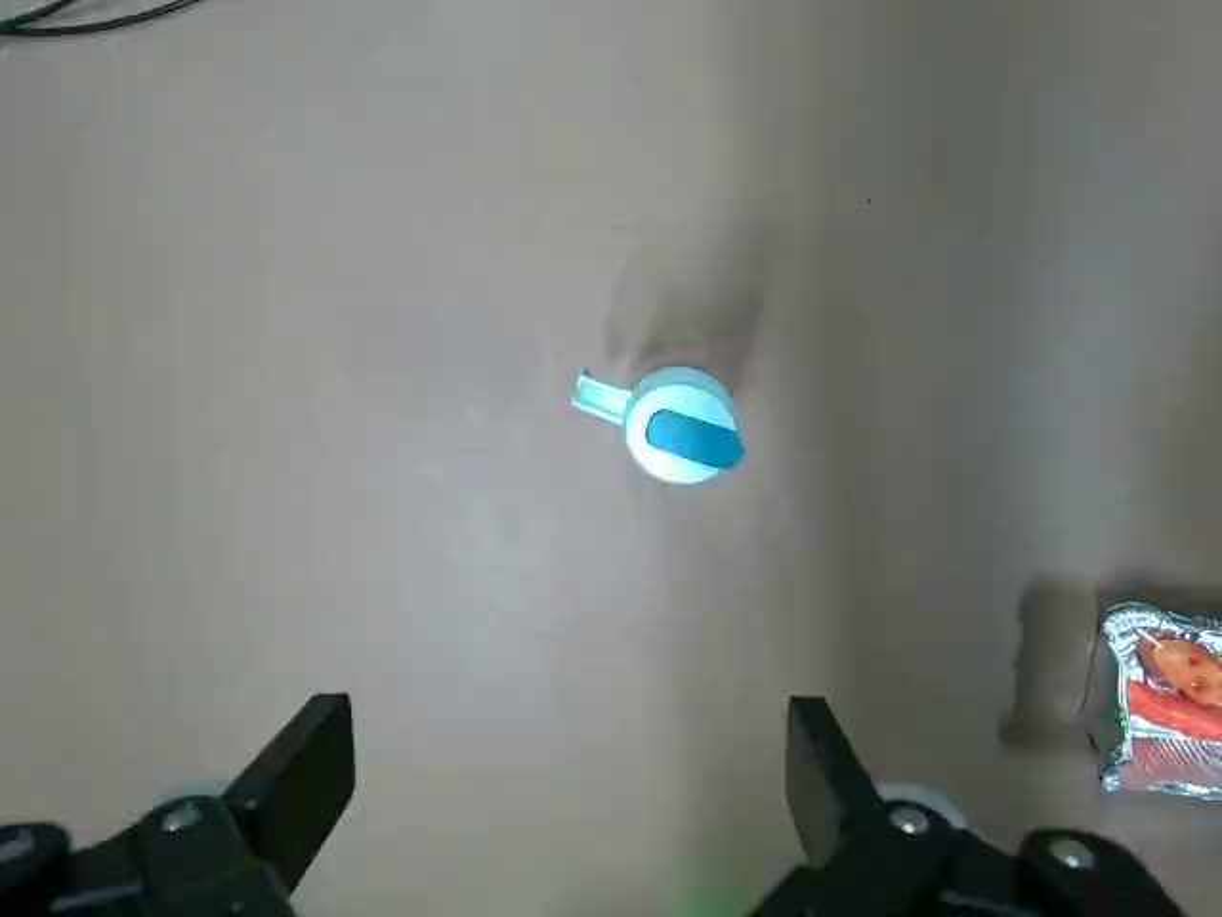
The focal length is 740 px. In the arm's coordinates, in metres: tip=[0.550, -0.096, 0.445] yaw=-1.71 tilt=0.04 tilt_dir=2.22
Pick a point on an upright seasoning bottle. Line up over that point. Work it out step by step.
Upright seasoning bottle: at (671, 426)
Going straight down, the gripper lands at: (630, 444)
Offset right in the image: about 0.027 m
Offset up in the image: about 0.035 m
Image right, in the arm's axes = (cos(yaw), sin(yaw)) = (cos(-1.71), sin(-1.71)) = (-0.139, -0.990)
Image up, in the arm's axes = (-sin(yaw), cos(yaw)) = (0.990, -0.139)
Move = offset right * image right + offset up * image up = 0.027 * (-0.139, -0.990) + 0.035 * (0.990, -0.139) = (0.031, -0.032) m
Target = tip + move = (0.550, -0.096) + (0.031, -0.032) = (0.581, -0.128) m
Length of the move = sqrt(0.031^2 + (-0.032)^2) = 0.045 m
Already lined up (within 0.02 m)? 0.045 >= 0.02, so no
